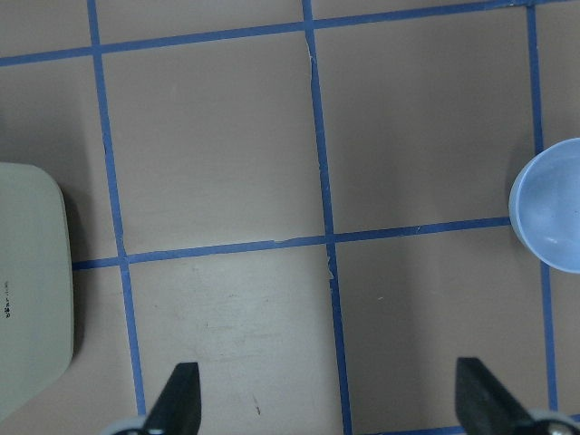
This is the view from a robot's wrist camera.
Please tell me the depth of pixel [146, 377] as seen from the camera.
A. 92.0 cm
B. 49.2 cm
B

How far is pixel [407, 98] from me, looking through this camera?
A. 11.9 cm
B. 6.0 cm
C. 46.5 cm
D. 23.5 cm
C

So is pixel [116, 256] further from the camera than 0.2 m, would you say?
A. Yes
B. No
A

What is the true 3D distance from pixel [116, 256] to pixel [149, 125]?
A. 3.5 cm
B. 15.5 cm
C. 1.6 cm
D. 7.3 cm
B

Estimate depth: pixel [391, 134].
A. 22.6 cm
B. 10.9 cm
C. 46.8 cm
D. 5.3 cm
C

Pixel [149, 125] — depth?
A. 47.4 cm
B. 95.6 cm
A

